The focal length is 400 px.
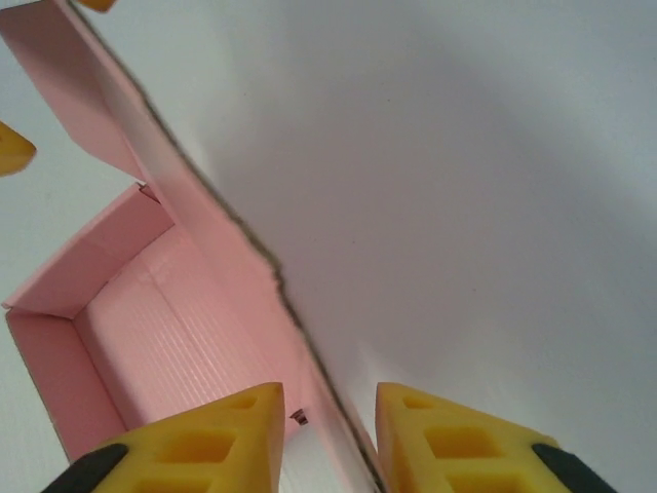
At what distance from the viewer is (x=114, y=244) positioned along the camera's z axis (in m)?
0.234

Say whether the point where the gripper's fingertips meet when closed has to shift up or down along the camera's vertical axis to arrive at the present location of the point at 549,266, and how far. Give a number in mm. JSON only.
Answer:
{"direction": "up", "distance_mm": 26}

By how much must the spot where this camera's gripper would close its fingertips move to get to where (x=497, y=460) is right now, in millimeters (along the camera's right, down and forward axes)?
(24, -3, -34)

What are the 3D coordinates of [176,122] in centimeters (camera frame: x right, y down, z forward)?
(-10.6, -8.5, 27.5)

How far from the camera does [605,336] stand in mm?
180

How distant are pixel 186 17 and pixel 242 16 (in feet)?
0.160

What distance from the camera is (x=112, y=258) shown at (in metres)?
0.239

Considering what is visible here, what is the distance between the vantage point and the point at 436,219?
21.3 centimetres

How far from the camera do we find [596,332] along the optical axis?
0.181 metres

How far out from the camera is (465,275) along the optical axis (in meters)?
0.202

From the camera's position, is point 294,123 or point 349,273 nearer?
point 349,273

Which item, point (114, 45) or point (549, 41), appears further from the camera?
point (114, 45)

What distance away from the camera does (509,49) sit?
230 mm

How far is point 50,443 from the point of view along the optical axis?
23.3cm

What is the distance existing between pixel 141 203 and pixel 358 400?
159 mm

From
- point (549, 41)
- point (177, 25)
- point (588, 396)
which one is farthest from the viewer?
point (177, 25)

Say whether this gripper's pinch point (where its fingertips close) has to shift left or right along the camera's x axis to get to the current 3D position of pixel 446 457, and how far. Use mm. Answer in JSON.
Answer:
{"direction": "right", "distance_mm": 20}

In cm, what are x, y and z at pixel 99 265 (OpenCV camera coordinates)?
(-13.7, 1.2, 23.6)

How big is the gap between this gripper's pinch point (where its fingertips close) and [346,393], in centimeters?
11.3

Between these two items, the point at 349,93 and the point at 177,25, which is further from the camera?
the point at 177,25

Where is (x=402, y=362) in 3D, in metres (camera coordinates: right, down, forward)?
(0.036, 0.057, 0.198)

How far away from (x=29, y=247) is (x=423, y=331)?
272 mm

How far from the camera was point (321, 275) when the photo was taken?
22.0 centimetres

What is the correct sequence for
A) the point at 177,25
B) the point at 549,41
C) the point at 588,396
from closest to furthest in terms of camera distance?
the point at 588,396
the point at 549,41
the point at 177,25

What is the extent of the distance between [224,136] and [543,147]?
0.624 ft

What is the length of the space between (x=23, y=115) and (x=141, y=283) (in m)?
0.194

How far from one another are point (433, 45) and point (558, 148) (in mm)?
97
